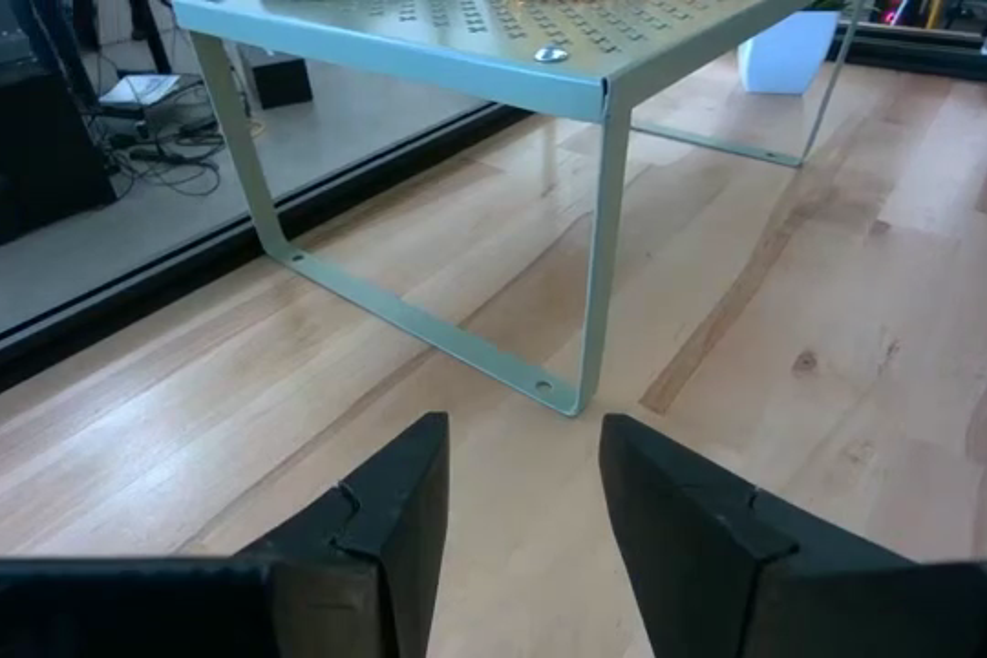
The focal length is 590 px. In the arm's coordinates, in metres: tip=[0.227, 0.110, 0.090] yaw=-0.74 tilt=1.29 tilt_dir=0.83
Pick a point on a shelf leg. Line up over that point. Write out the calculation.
Shelf leg: pixel (600, 258)
Spot straight below the gripper: below the picture
Error right in the picture ~ 0.031 m
Error up in the picture ~ 0.093 m
Picture right, in the arm's axes = (cos(yaw), sin(yaw)) = (cos(-0.74), sin(-0.74)) = (0.738, -0.674)
Picture up, in the arm's axes = (-sin(yaw), cos(yaw)) = (0.674, 0.738)
Move = error right * picture right + error up * picture up = 0.031 * (0.738, -0.674) + 0.093 * (0.674, 0.738) = (0.086, 0.048) m
Goal = tip + move = (0.227, 0.110) + (0.086, 0.048) = (0.313, 0.158) m
Distance to move = sqrt(0.086**2 + 0.048**2) = 0.098 m
Lined up before moving (within 0.02 m)? 0.098 >= 0.02, so no
